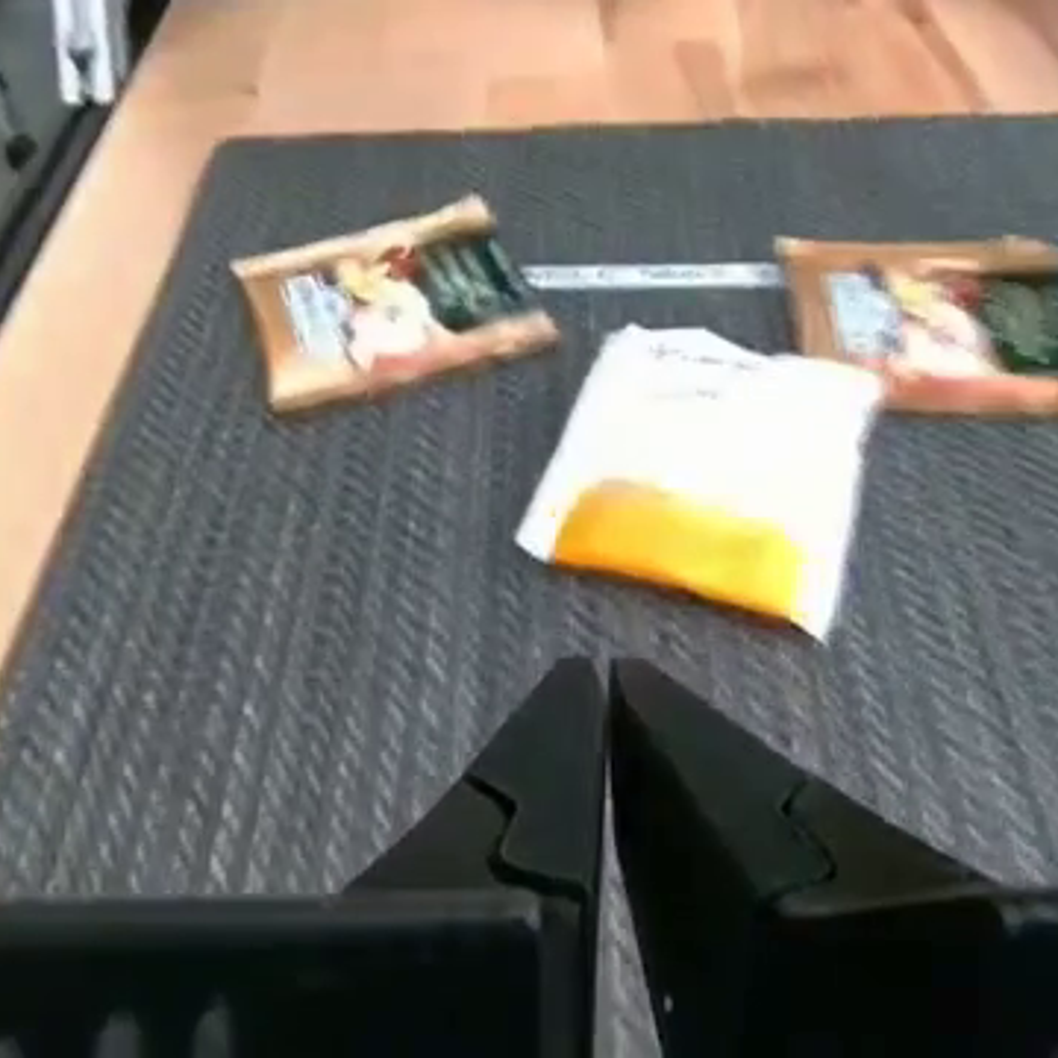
- What does the orange sachet measure across (mm)? Tell me briefly.
- The orange sachet: about 69 mm.
- the depth at the orange sachet (mm)? Tell me briefly.
- 215 mm.
